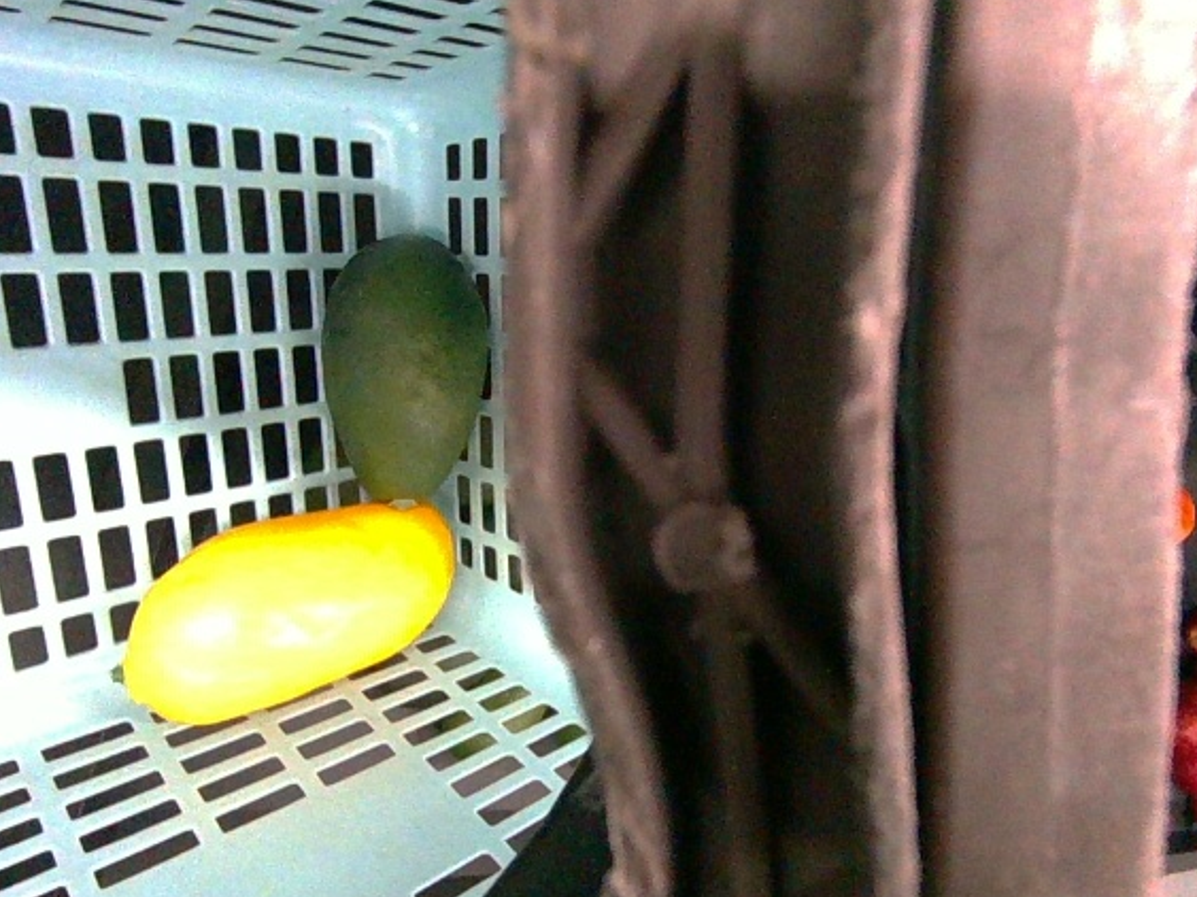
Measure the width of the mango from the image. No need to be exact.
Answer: 6 cm
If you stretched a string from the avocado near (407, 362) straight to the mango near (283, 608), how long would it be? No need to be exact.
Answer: 9 cm
